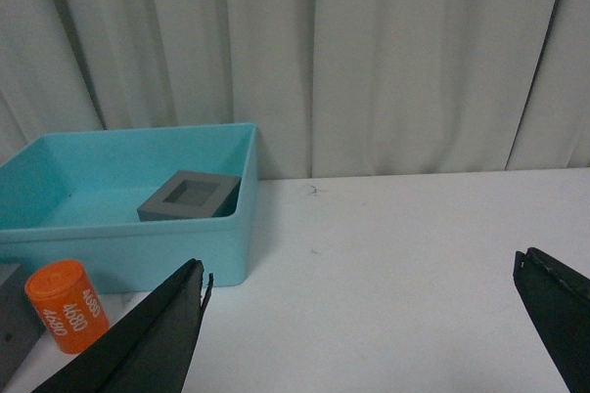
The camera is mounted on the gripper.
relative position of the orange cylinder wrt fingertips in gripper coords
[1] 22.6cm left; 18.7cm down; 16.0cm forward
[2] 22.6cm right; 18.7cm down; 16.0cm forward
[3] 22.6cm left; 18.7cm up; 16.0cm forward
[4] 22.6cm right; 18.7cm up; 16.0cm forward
[1]
